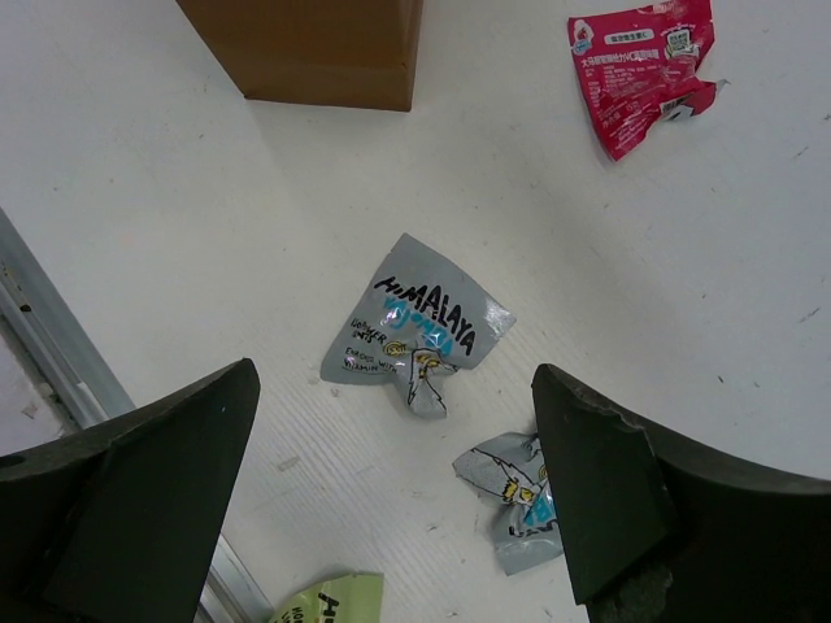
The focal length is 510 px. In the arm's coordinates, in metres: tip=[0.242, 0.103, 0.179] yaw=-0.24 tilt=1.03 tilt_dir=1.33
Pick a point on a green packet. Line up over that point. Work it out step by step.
Green packet: pixel (351, 597)
Spot straight below the gripper: (408, 383)
Error right in the image ≈ -0.033 m
Error up in the image ≈ -0.123 m
Image right, in the arm's axes = (cos(yaw), sin(yaw)) = (cos(-0.24), sin(-0.24)) = (0.971, -0.238)
Image up, in the arm's axes = (-sin(yaw), cos(yaw)) = (0.238, 0.971)
Move = error right × image right + error up × image up = -0.033 × (0.971, -0.238) + (-0.123) × (0.238, 0.971) = (-0.061, -0.112) m
Goal = tip + move = (0.242, 0.103) + (-0.061, -0.112) = (0.181, -0.009) m
Length of the move = √((-0.061)² + (-0.112)²) = 0.128 m
Lined up already (within 0.02 m)? 0.128 ≥ 0.02, so no
